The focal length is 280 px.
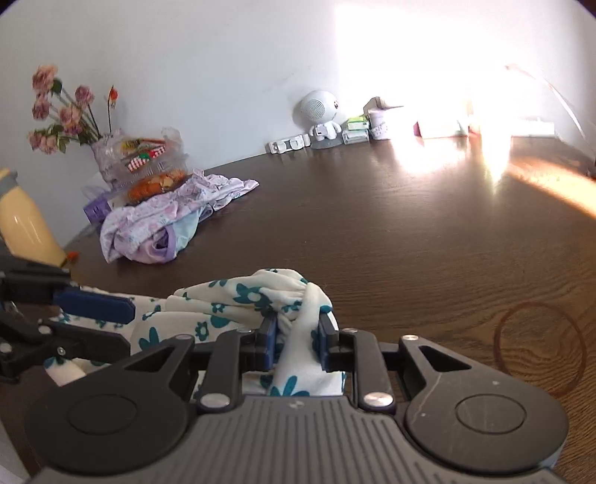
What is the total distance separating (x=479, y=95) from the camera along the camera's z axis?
16.71 inches

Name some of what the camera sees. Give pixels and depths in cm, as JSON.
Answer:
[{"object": "white robot speaker", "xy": [320, 115], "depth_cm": 55.2}, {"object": "vase", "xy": [107, 162], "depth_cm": 69.0}]

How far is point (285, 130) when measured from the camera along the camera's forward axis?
654mm

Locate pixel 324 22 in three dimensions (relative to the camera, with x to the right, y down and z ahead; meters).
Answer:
(0.059, -0.518, 0.464)

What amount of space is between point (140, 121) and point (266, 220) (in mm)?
664

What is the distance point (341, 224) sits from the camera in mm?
308

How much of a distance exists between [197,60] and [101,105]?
34.4 centimetres

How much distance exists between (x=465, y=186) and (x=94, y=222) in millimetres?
957

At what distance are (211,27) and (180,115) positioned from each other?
272 mm

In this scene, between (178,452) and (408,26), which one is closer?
(178,452)

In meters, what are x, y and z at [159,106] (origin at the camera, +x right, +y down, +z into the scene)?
(-0.404, -0.428, 0.662)

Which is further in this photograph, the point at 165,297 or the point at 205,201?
the point at 205,201

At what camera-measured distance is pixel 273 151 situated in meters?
0.656

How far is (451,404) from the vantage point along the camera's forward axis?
49 millimetres

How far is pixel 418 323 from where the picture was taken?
0.175 m

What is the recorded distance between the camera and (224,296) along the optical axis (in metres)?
0.159

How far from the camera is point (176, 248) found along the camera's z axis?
0.353 metres

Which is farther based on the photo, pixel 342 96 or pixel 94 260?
pixel 342 96
